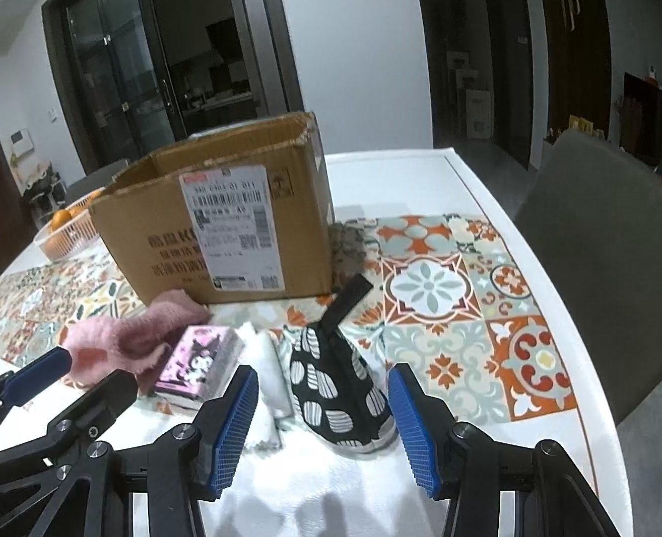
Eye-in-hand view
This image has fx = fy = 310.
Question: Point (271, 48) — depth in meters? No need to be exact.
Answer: 1.2 meters

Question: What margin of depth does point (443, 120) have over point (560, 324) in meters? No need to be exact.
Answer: 2.9 meters

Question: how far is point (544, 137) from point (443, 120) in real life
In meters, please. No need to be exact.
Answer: 1.5 meters

